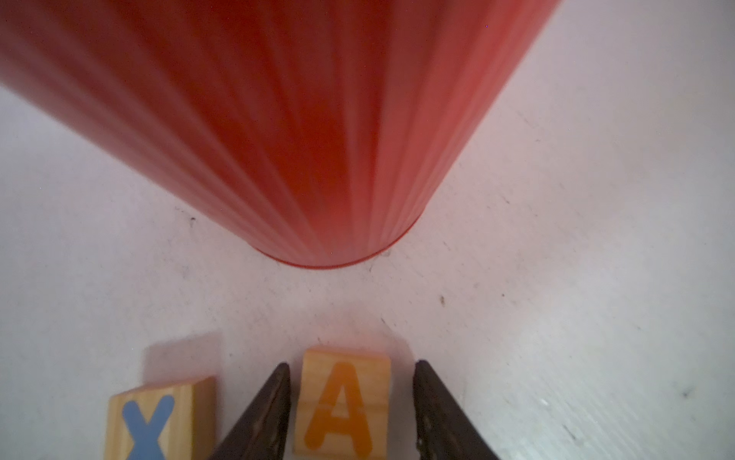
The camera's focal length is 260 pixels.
The block near (342,402) is how far from the camera? (Unit: m)
0.09 m
depth of the spot at pixel (85,283)
(Unit: m)
0.11 m
How far from the camera would you say the spot at pixel (391,291) is? (Unit: m)
0.11 m
In three-dimensional space, how far apart are the block near (342,402) and the spot at pixel (443,265)? (Unit: m)
0.06 m
Report the depth value at the spot at pixel (480,160). (Unit: m)
0.12 m
